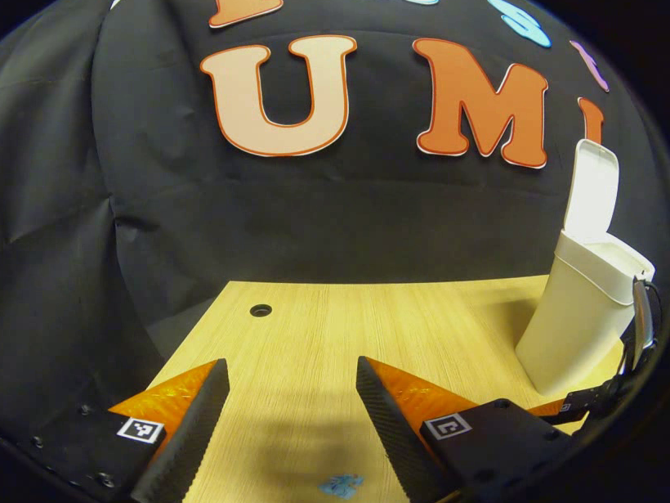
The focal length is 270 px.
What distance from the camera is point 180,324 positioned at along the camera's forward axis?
2.100 ft

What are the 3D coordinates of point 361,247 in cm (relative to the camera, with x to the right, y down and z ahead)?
(6.2, -1.1, 60.7)

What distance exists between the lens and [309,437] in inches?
11.11

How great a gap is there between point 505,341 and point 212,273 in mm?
745

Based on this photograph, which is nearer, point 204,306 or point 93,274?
point 93,274

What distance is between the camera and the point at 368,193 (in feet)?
1.772

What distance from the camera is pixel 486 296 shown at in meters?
0.592

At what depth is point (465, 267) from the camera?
24.81 inches

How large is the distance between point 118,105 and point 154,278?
20.37 inches

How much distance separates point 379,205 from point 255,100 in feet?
1.194

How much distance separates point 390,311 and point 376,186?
311mm

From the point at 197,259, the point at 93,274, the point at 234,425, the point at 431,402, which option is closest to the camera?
the point at 431,402

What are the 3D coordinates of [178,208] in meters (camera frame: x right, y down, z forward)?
(-0.375, -0.122, 0.544)

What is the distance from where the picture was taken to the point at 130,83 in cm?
33.0

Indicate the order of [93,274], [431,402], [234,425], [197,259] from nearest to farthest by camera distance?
[431,402], [234,425], [93,274], [197,259]

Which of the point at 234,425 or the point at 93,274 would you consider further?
the point at 93,274

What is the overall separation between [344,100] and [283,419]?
2.081 ft

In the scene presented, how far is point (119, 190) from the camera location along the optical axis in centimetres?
43.7

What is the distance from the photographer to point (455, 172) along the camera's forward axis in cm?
50.1

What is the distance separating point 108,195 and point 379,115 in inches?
24.89

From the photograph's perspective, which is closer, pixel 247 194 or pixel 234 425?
pixel 234 425

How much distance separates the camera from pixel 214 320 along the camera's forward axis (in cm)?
52.6

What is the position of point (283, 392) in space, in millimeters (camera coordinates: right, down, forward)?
(-76, 266, 368)
